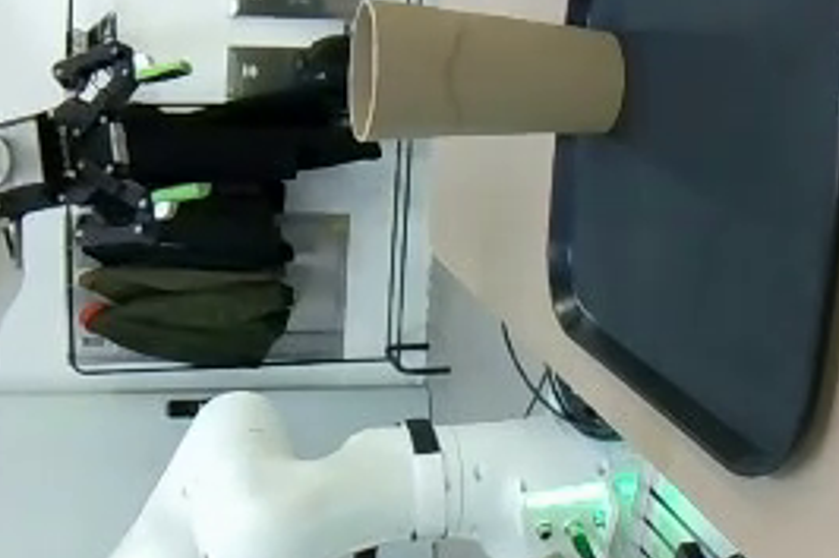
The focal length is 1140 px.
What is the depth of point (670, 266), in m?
0.628
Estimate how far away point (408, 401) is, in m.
4.666
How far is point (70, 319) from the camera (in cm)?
420.8
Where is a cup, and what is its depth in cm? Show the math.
Pixel: (436, 70)
Edges: (487, 17), (487, 133)
Apparent size = 133 − 17 = 116 px
Physical size ≈ 7.0 cm
Distance = focal length × physical size ÷ apparent size = 1140 × 7.0 ÷ 116 = 68.8 cm
